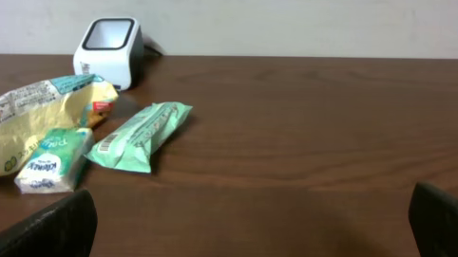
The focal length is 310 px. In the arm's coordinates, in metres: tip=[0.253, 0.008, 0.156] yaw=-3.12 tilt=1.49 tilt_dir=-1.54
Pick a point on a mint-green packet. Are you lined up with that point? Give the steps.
Mint-green packet: pixel (141, 136)
Where the gripper would land if lowered vertically: below the image
Error right in the image ≈ -0.120 m
Error up in the image ≈ 0.212 m
Image right, in the arm's axes = (cos(yaw), sin(yaw)) = (cos(-3.12), sin(-3.12)) = (-1.000, -0.022)
Image up, in the arm's axes = (-sin(yaw), cos(yaw)) = (0.022, -1.000)
Move = error right × image right + error up × image up = -0.120 × (-1.000, -0.022) + 0.212 × (0.022, -1.000) = (0.125, -0.209) m
New position = tip + move = (0.253, 0.008) + (0.125, -0.209) = (0.378, -0.201) m
Length of the move = √(0.125² + (-0.209)²) = 0.244 m
Lined up (within 0.02 m)? 0.244 ≥ 0.02, so no
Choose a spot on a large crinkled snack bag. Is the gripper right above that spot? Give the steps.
Large crinkled snack bag: pixel (11, 119)
Where the gripper would land if lowered vertically: below the image
Error right in the image ≈ -0.254 m
Error up in the image ≈ 0.207 m
Image right, in the arm's axes = (cos(yaw), sin(yaw)) = (cos(-3.12), sin(-3.12)) = (-1.000, -0.022)
Image up, in the arm's axes = (-sin(yaw), cos(yaw)) = (0.022, -1.000)
Move = error right × image right + error up × image up = -0.254 × (-1.000, -0.022) + 0.207 × (0.022, -1.000) = (0.259, -0.201) m
New position = tip + move = (0.253, 0.008) + (0.259, -0.201) = (0.512, -0.193) m
Length of the move = √(0.259² + (-0.201)²) = 0.328 m
Lined up (within 0.02 m)? 0.328 ≥ 0.02, so no
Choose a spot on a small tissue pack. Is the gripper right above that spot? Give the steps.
Small tissue pack: pixel (48, 162)
Where the gripper would land if lowered vertically: below the image
Error right in the image ≈ -0.200 m
Error up in the image ≈ 0.169 m
Image right, in the arm's axes = (cos(yaw), sin(yaw)) = (cos(-3.12), sin(-3.12)) = (-1.000, -0.022)
Image up, in the arm's axes = (-sin(yaw), cos(yaw)) = (0.022, -1.000)
Move = error right × image right + error up × image up = -0.200 × (-1.000, -0.022) + 0.169 × (0.022, -1.000) = (0.204, -0.165) m
New position = tip + move = (0.253, 0.008) + (0.204, -0.165) = (0.457, -0.157) m
Length of the move = √(0.204² + (-0.165)²) = 0.262 m
Lined up (within 0.02 m)? 0.262 ≥ 0.02, so no
